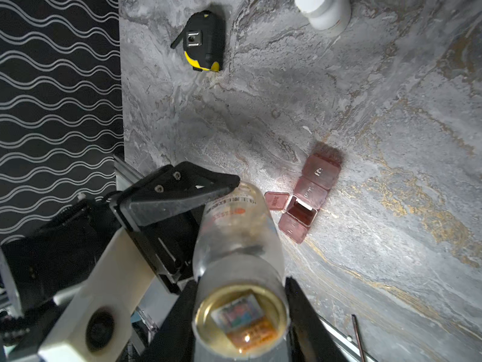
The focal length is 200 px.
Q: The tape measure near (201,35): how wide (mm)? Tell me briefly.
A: For the tape measure near (201,35), the width is 71 mm.
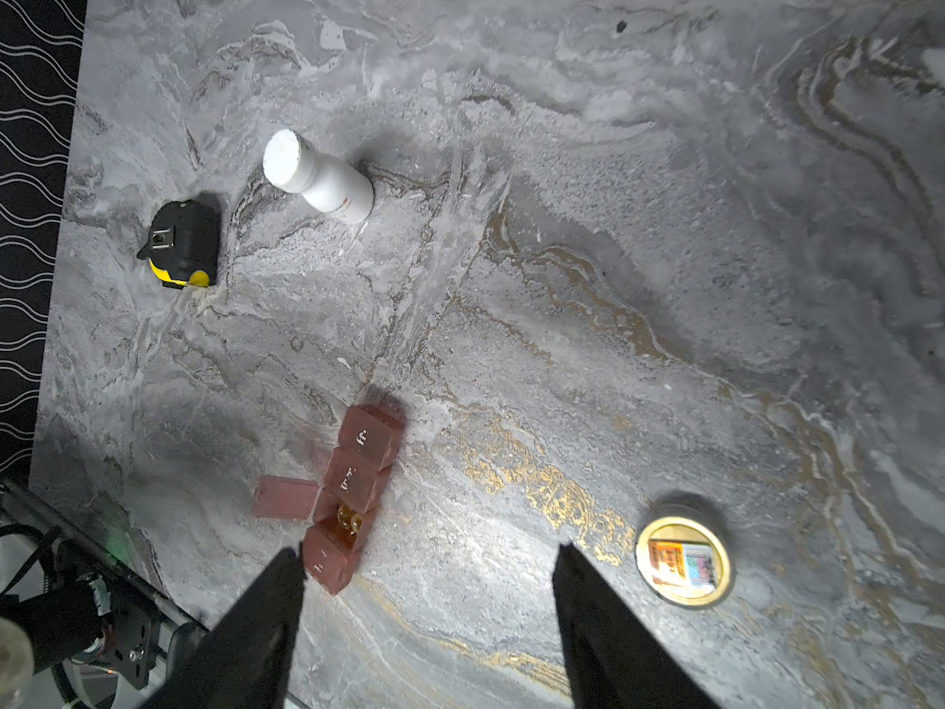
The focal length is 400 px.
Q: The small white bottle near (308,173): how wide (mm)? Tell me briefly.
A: For the small white bottle near (308,173), the width is 30 mm.
